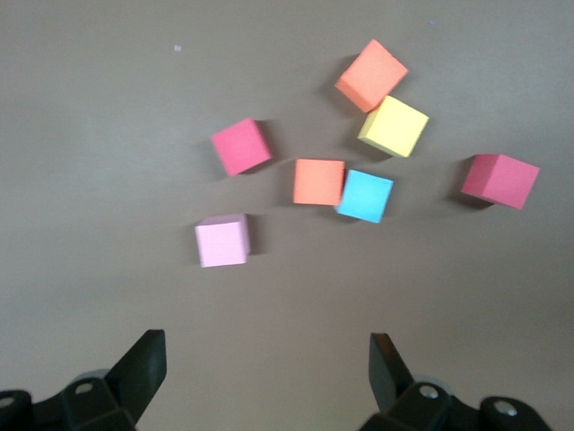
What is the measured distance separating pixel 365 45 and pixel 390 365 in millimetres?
483

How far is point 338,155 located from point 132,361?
447mm

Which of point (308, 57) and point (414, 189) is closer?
point (308, 57)

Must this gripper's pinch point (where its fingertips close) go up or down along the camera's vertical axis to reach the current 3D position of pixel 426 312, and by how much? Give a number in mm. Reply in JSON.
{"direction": "down", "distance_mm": 89}

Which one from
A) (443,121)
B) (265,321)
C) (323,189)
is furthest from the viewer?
(265,321)

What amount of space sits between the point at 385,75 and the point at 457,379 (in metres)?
0.506

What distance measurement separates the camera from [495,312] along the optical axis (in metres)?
0.565

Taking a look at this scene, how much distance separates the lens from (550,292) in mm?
558

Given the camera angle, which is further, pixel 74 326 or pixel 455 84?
pixel 74 326

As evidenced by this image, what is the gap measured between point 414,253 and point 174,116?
1.392ft

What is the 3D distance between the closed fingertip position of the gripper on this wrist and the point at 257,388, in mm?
489

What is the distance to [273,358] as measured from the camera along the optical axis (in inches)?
22.99

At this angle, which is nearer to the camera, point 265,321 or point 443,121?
point 443,121

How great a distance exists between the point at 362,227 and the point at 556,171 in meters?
0.305

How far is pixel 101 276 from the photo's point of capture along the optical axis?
56.0cm

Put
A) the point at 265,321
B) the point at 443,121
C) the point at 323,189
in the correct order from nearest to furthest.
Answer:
the point at 323,189, the point at 443,121, the point at 265,321

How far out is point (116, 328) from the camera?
576 millimetres

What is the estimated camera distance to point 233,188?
20.99 inches

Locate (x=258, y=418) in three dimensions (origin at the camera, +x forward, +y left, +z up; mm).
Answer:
(605, 55, -350)

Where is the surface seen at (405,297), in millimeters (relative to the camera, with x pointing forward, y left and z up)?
(563, -188, -127)

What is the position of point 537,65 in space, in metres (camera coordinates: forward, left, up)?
(0.497, -0.357, 0.221)

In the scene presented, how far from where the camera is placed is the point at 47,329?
57.8 centimetres

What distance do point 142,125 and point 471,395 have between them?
2.288 ft

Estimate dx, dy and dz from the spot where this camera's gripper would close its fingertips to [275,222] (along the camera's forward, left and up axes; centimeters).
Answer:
(37.8, 1.2, 5.8)

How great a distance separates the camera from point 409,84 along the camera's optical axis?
0.503 metres

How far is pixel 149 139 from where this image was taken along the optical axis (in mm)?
520

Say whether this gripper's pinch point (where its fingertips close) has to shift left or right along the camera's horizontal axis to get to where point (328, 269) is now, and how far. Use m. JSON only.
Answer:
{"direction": "right", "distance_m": 0.072}
